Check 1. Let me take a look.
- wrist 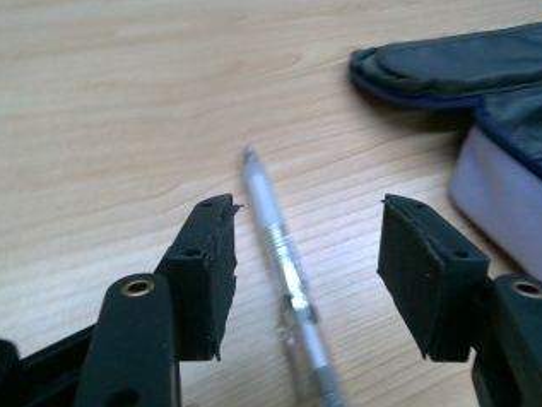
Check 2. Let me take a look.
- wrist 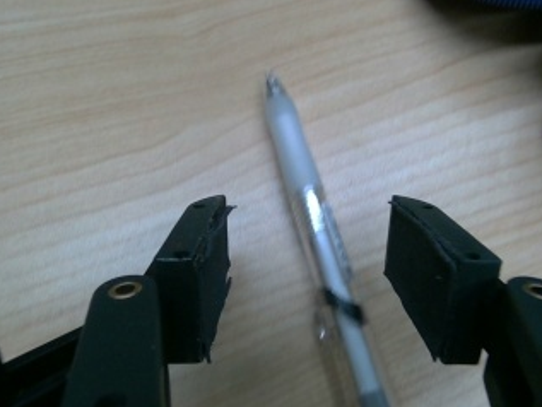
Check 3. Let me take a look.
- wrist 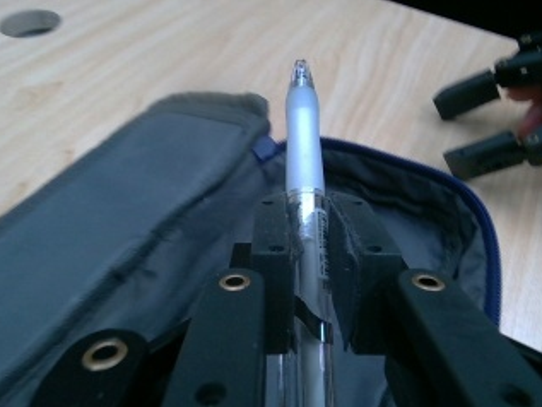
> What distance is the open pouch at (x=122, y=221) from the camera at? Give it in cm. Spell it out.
Seventeen centimetres
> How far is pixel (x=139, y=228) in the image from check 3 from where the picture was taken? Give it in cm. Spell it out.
Sixteen centimetres
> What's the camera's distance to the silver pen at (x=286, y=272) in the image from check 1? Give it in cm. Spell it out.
Fifteen centimetres
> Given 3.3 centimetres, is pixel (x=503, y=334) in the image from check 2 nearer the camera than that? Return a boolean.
False
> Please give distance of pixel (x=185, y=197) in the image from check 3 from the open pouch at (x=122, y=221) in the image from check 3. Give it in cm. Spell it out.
Three centimetres
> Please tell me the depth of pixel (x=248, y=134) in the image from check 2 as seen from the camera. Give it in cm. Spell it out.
Fourteen centimetres
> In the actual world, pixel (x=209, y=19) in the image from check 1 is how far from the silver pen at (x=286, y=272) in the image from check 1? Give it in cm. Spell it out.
Twenty-two centimetres
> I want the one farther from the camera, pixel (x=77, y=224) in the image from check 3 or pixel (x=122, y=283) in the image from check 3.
Pixel (x=77, y=224) in the image from check 3
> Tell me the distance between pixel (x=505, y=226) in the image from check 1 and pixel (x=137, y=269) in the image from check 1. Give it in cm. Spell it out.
Sixteen centimetres
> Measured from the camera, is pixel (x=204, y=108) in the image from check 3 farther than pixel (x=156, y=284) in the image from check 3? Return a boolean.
True
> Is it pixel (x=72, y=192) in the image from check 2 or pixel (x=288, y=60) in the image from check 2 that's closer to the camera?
Pixel (x=72, y=192) in the image from check 2
